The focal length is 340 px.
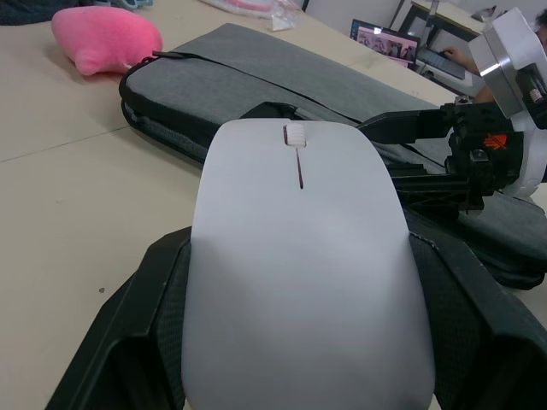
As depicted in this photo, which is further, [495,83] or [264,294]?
[495,83]

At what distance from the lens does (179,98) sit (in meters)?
0.250

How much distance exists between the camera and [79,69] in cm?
30.1

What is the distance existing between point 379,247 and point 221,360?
41 mm

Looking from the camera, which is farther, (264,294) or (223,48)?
(223,48)

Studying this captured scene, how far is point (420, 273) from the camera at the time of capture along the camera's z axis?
0.075m

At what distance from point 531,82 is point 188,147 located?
209 millimetres

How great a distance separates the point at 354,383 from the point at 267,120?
0.262 ft

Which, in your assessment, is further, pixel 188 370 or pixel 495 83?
pixel 495 83

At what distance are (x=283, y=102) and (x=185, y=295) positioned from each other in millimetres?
228

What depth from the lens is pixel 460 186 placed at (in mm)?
196

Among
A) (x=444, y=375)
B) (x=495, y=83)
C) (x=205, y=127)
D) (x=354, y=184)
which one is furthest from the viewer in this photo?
(x=205, y=127)

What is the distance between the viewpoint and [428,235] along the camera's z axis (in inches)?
3.03

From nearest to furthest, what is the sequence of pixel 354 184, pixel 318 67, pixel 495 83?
pixel 354 184 → pixel 495 83 → pixel 318 67

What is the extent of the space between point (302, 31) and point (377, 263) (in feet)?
2.022

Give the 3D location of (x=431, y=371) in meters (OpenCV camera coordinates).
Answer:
(0.033, 0.034, 0.069)

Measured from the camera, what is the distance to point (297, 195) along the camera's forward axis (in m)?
0.083

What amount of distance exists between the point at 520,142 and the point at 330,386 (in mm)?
189

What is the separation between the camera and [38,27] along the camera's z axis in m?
0.345

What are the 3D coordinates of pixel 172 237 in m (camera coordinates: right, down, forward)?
(-0.024, 0.008, 0.081)

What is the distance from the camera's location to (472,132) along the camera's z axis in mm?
197

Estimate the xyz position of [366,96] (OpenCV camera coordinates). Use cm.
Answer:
(9.6, -11.0, 34.2)

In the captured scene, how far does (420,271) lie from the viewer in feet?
0.246
